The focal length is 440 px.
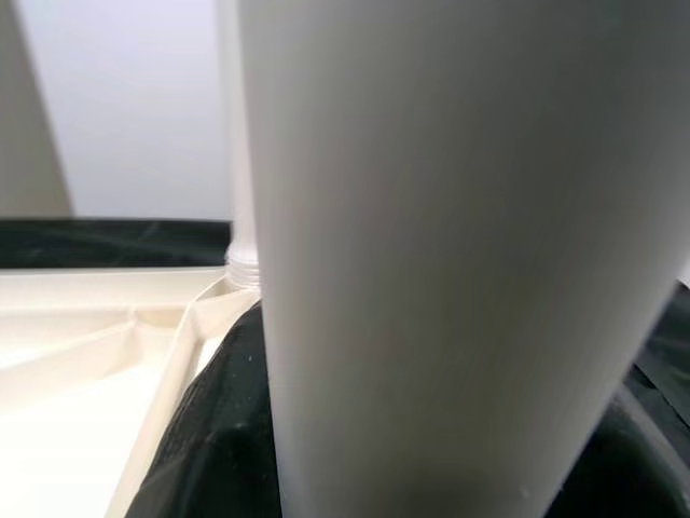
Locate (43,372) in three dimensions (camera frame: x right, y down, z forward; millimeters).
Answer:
(-162, 64, 233)

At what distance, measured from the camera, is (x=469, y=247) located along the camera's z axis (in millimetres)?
47

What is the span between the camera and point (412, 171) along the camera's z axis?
44 mm

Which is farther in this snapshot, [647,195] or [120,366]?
[120,366]

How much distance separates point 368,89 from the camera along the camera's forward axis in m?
0.04

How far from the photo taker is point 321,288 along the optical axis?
55mm

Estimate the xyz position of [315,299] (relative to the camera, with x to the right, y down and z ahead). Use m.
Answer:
(-0.004, 0.006, 0.056)

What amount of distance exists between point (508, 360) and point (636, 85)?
32mm

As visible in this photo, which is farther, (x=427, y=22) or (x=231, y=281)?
(x=231, y=281)

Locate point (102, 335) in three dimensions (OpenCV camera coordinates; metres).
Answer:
(-0.153, 0.051, 0.273)

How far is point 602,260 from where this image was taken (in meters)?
0.05

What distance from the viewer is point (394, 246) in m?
0.05

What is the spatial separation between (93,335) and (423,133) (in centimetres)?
29.0

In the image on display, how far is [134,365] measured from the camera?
0.26 m

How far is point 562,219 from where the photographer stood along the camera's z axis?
0.04m

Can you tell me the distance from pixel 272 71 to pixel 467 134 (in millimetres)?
23

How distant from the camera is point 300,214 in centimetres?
5.3

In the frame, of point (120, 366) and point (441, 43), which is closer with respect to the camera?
point (441, 43)

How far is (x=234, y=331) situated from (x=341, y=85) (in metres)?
0.04

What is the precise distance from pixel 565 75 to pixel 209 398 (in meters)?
0.06
